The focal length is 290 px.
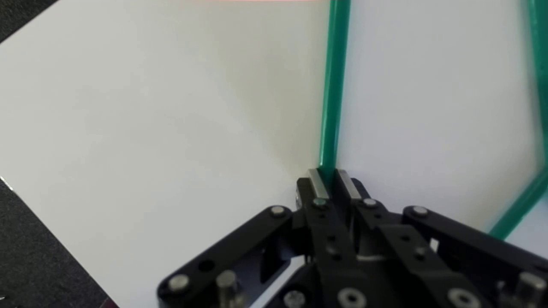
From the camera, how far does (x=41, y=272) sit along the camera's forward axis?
1205 mm

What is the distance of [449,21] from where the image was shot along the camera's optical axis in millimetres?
135

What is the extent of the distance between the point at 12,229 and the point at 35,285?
0.917ft

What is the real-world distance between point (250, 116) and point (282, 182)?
43 millimetres

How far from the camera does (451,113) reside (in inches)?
5.91

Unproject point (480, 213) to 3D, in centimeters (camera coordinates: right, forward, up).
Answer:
(12.1, 16.9, -3.5)

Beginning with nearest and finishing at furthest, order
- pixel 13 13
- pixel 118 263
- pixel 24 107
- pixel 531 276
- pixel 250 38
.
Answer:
pixel 531 276 < pixel 250 38 < pixel 24 107 < pixel 118 263 < pixel 13 13

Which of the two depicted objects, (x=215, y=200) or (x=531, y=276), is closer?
(x=531, y=276)

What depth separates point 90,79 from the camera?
157 mm

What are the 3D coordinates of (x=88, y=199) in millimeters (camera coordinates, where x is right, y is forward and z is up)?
(-114, 185, -29)

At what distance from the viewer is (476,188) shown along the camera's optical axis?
0.164 meters

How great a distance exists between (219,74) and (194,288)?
0.105 m

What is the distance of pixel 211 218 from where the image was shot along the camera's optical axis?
183 millimetres

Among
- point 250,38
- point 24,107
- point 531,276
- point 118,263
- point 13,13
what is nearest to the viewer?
point 531,276

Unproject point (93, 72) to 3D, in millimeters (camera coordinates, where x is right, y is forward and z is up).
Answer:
(-93, 155, 43)

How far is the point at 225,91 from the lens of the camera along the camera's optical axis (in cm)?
15.4

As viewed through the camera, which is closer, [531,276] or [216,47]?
[531,276]

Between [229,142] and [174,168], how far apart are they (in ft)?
0.122

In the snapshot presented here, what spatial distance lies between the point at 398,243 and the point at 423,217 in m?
0.030

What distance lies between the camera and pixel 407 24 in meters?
0.137

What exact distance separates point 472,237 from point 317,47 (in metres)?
0.103

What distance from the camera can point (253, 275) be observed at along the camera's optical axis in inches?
3.94

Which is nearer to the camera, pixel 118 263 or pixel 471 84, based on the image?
pixel 471 84
